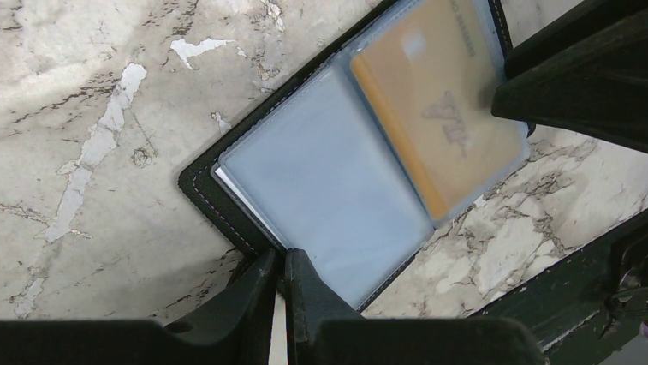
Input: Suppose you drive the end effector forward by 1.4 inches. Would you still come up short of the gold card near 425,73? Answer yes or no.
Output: Yes.
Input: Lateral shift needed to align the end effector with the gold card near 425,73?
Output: Right: 6.0 centimetres.
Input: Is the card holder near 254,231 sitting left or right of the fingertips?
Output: Left.
